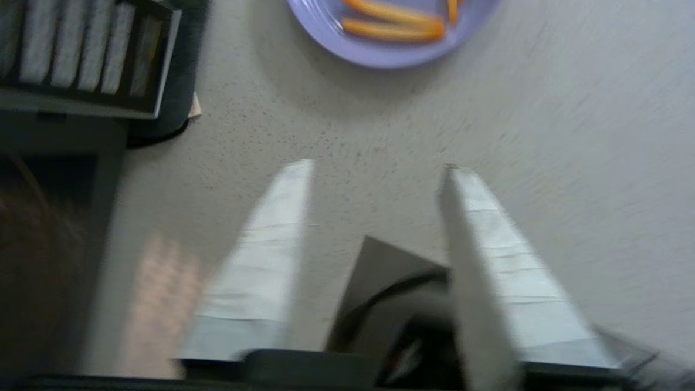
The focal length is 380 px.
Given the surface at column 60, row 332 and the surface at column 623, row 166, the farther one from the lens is the surface at column 60, row 332.
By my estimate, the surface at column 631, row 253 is 32.3 cm from the camera.
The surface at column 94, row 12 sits 26.7 cm from the camera.
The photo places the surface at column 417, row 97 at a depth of 34.3 cm.
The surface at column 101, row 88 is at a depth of 29.3 cm.
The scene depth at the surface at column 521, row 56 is 32.4 cm.
